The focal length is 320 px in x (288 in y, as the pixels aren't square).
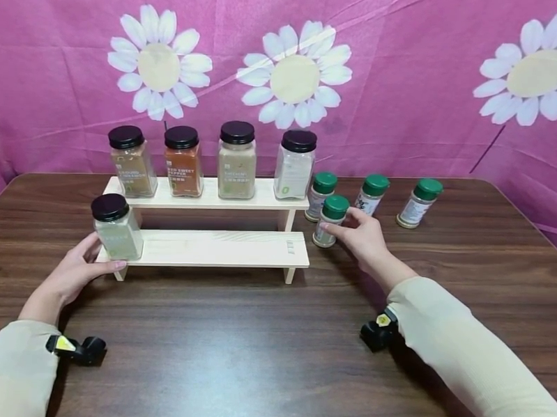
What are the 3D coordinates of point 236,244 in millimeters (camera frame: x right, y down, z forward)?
(-62, 58, 466)

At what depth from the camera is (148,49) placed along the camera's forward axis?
494 mm

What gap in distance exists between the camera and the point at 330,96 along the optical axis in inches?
22.26

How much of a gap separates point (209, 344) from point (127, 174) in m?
0.267

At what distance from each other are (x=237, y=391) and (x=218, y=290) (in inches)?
5.67

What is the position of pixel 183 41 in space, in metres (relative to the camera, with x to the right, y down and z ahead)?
(-0.148, -0.291, 0.484)

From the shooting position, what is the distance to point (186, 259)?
443 millimetres

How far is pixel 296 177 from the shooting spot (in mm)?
435

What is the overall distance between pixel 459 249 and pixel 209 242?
0.415m

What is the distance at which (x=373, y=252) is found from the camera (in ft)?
1.442

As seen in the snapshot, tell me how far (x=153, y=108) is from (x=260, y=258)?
1.131 ft

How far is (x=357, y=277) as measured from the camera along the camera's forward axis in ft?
1.668

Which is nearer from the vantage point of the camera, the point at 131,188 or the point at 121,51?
the point at 131,188

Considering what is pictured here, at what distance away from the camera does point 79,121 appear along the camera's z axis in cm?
57.0

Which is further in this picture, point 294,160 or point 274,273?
point 274,273

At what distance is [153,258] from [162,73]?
33.5cm

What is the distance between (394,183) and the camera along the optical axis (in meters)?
0.641

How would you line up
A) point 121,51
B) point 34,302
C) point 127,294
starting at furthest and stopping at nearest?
point 121,51
point 127,294
point 34,302

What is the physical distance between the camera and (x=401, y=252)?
1.858 feet

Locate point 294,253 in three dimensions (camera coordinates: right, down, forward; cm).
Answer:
(2.2, 7.1, 46.9)

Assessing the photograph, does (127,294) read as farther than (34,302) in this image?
Yes

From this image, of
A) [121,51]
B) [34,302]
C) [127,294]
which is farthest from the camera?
[121,51]

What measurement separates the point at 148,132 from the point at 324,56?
33.5cm
